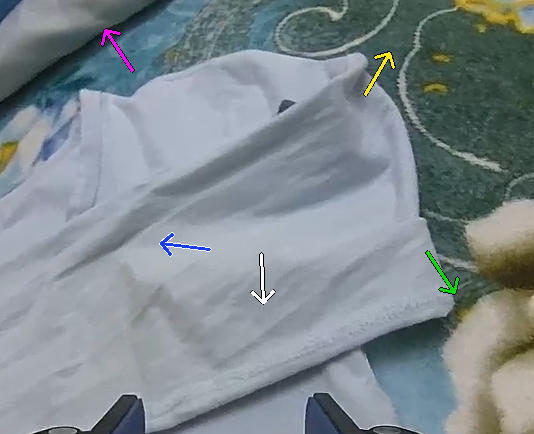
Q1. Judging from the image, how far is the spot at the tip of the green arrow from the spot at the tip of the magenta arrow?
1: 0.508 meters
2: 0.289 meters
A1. 2

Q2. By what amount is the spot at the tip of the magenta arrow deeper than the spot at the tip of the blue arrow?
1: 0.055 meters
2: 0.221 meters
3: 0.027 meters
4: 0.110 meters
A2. 4

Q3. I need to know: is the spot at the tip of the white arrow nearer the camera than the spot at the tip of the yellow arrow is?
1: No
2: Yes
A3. 2

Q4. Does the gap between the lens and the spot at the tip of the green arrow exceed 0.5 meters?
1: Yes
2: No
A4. 2

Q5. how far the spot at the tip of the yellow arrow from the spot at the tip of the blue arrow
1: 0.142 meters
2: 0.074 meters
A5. 1

